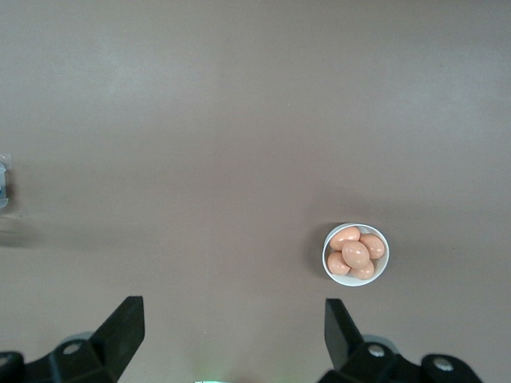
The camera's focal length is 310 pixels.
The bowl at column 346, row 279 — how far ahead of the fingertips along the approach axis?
~38.6 centimeters
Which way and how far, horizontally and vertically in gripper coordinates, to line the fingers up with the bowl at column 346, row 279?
Right: 17.8 centimeters, down: 14.6 centimeters
